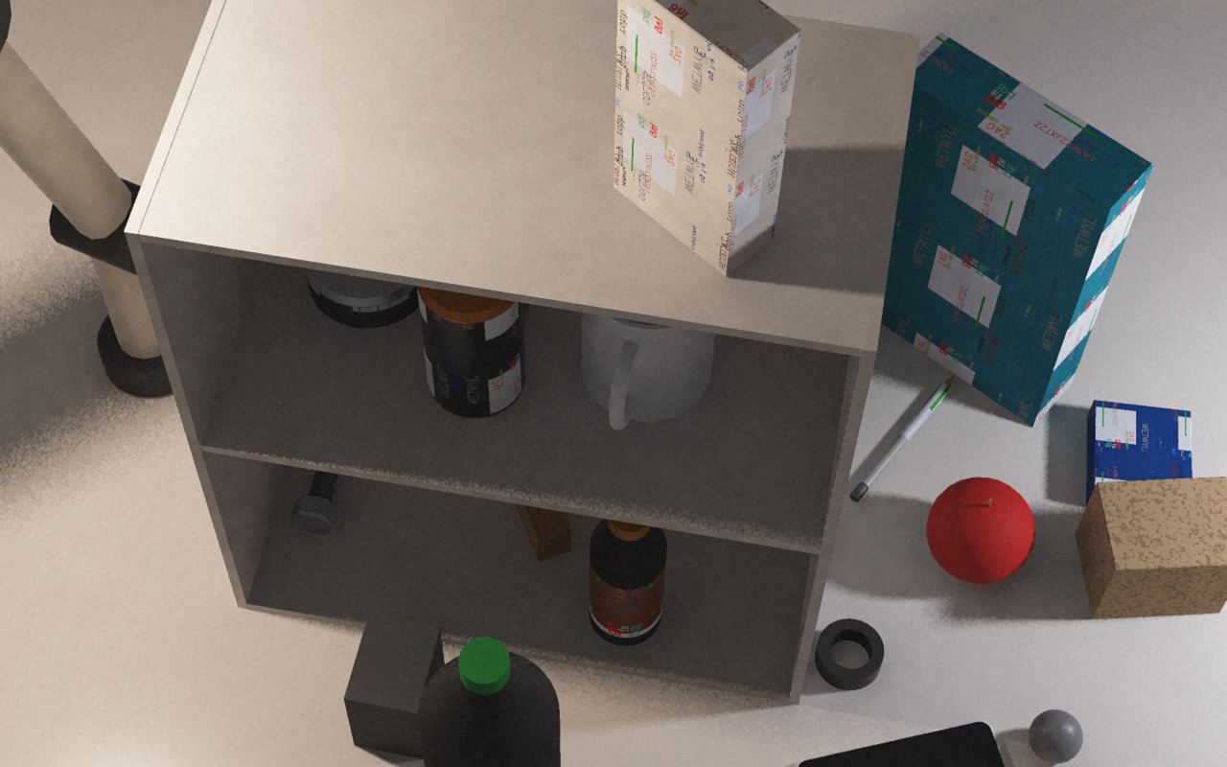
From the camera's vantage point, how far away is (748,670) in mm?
1568

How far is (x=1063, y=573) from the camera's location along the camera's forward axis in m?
1.624

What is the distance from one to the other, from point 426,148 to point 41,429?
592 mm

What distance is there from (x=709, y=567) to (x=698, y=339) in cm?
31.6

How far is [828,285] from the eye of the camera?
1182 mm

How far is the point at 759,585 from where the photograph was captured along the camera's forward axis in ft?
5.268

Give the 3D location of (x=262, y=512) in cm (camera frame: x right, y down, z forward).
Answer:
(-26.5, 9.7, 159.3)

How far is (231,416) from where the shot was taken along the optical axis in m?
1.404

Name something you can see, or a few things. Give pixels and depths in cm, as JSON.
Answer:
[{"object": "box", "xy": [1004, 229], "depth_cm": 154.5}, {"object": "bottle", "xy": [626, 581], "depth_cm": 148.7}]

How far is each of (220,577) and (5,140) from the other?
1.319 ft

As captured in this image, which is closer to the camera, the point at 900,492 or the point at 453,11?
the point at 453,11

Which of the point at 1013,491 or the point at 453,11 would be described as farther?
the point at 1013,491

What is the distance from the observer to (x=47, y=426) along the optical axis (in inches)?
66.14

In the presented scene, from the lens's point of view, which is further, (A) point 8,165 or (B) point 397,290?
(A) point 8,165

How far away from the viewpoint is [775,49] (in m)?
1.044

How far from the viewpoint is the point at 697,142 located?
111.4cm

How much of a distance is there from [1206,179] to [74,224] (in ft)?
3.140

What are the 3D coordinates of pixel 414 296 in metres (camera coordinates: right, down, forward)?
(-0.135, -0.059, 1.433)
